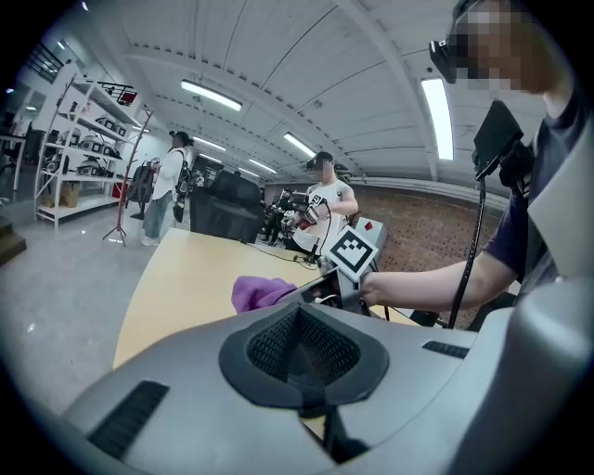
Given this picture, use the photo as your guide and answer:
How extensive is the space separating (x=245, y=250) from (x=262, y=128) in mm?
3641

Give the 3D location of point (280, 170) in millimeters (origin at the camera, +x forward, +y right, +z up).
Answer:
(4979, -597, 2491)

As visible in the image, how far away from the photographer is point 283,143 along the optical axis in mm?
3481

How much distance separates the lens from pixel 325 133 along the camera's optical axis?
2.523m

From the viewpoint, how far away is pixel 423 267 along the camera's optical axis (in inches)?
82.71

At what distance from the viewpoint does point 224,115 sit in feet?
8.702

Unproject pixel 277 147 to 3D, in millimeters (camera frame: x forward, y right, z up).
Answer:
(3895, -575, 2732)

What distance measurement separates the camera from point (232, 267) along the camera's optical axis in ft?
1.710

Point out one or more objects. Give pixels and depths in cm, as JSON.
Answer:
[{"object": "cloth", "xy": [258, 292], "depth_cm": 20.9}]

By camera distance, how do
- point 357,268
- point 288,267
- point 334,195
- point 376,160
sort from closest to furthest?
1. point 357,268
2. point 288,267
3. point 334,195
4. point 376,160

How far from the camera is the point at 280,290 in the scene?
20.9cm

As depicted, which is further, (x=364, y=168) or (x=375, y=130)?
(x=364, y=168)

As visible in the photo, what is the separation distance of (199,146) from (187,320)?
6.656 metres

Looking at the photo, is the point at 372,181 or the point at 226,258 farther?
the point at 372,181

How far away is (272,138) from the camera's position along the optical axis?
3.396 m

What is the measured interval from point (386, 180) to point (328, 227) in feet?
9.012

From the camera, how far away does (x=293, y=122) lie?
2215 mm

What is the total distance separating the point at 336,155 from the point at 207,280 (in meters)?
3.502
